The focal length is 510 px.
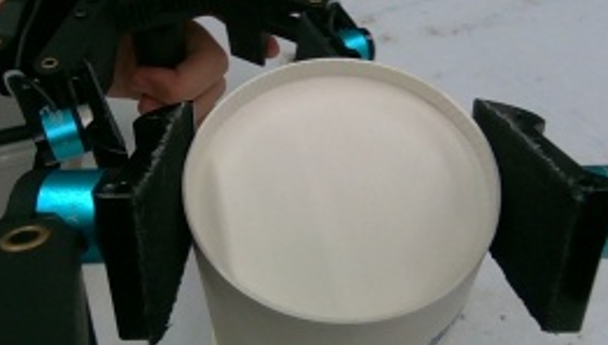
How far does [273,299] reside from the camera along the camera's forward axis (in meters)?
0.079

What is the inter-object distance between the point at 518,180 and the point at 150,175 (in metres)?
0.060

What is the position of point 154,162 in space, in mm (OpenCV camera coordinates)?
(-23, -2, 79)

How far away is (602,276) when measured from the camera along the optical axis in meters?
0.233

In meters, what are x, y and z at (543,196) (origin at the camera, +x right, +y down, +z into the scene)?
(0.037, 0.004, 0.079)

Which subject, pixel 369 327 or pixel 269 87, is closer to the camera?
pixel 369 327

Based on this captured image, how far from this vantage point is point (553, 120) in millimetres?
315

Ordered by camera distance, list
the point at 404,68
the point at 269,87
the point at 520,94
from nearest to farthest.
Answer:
1. the point at 269,87
2. the point at 520,94
3. the point at 404,68

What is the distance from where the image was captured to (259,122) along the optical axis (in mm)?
95

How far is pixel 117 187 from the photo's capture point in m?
0.073

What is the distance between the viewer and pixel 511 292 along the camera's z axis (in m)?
0.231

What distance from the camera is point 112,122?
14.2cm

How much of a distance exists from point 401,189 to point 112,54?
138mm

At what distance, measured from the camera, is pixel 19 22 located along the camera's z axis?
16.5cm

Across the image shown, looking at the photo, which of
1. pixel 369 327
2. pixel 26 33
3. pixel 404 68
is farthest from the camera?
pixel 404 68

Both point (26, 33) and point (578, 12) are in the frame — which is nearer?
point (26, 33)

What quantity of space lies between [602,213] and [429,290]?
0.088 ft

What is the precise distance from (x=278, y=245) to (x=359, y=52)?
11.6cm

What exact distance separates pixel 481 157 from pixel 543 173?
0.041 ft

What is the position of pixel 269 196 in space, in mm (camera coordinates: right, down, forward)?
(-6, 4, 87)

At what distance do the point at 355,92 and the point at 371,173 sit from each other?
0.061 feet

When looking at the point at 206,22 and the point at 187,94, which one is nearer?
the point at 187,94

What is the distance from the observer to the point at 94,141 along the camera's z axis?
145mm
